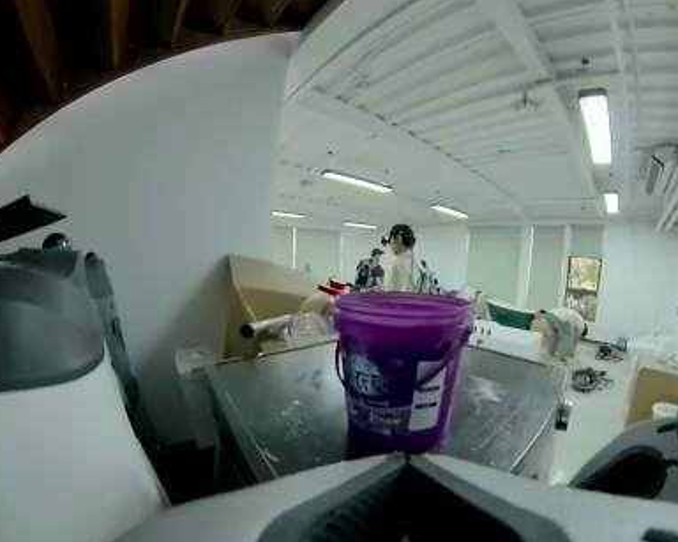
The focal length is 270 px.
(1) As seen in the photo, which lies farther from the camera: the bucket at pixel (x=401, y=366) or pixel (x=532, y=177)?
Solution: pixel (x=532, y=177)
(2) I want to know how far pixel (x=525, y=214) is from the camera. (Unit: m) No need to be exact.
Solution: 4.6 m
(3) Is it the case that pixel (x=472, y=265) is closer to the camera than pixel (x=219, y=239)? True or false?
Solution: false
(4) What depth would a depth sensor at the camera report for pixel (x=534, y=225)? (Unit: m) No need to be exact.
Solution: 4.6 m
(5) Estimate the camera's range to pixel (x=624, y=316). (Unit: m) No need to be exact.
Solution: 3.1 m
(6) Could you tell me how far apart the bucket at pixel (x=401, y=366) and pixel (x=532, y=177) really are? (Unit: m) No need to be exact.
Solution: 4.4 m
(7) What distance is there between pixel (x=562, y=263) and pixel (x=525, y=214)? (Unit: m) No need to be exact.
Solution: 1.3 m
